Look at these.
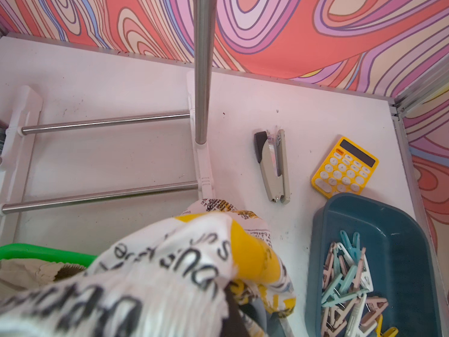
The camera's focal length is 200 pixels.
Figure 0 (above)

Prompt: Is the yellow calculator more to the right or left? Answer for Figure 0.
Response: right

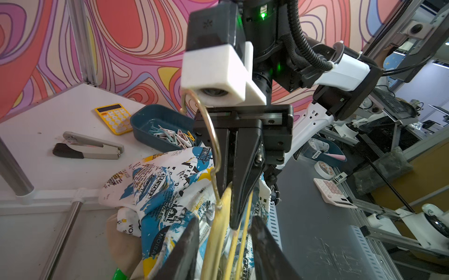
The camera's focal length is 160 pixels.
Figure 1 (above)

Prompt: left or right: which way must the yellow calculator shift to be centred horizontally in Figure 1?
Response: right

